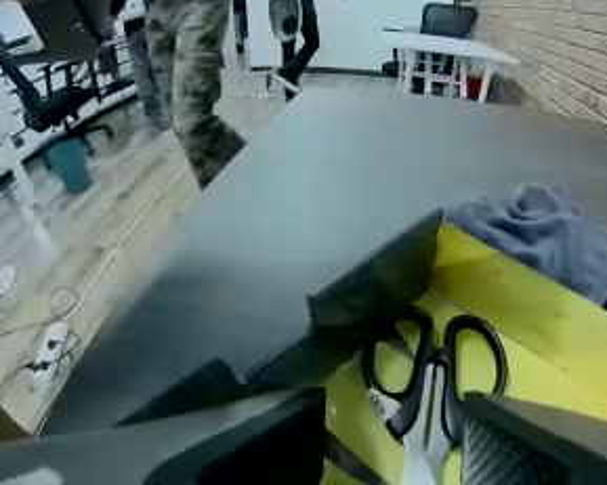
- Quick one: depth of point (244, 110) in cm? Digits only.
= 298.5
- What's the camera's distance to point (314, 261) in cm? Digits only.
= 20.4
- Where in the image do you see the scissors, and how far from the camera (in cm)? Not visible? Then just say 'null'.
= (414, 435), 10.7 centimetres
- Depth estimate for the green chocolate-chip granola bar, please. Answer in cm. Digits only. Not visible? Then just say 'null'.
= null
